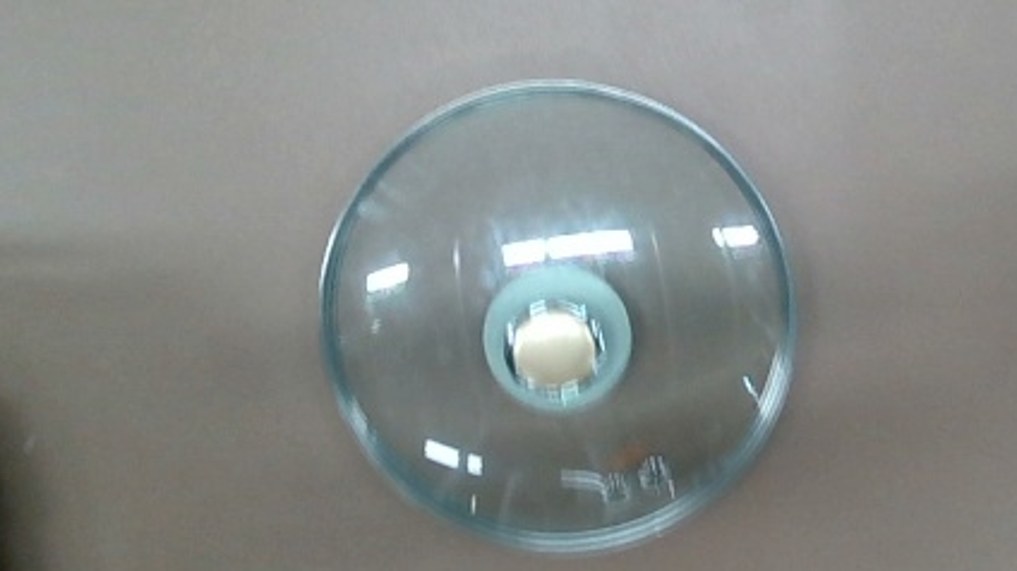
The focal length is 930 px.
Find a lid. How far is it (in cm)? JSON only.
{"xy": [560, 329], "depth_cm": 41.8}
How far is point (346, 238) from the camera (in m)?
0.464
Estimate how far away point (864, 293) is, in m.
0.476
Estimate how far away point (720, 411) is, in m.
0.484
